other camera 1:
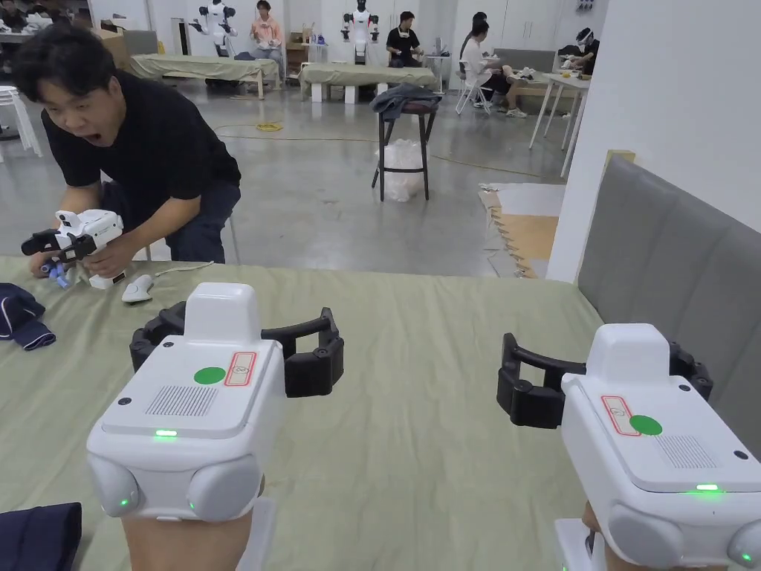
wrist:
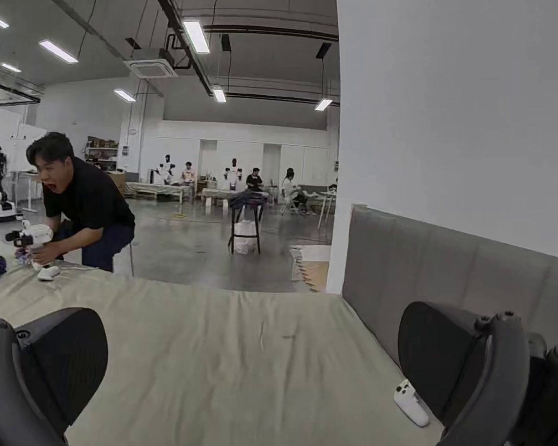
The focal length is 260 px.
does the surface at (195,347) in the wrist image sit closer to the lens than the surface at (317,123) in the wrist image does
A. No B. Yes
B
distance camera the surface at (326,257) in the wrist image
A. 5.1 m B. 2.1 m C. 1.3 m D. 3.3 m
D
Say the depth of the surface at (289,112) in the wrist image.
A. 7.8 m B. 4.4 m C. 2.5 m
A
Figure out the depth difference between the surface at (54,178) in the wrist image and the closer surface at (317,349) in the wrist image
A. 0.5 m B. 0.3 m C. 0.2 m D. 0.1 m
C
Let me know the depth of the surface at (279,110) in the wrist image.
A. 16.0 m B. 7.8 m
B
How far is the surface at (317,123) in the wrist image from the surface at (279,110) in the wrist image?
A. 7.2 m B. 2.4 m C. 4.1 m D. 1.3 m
D
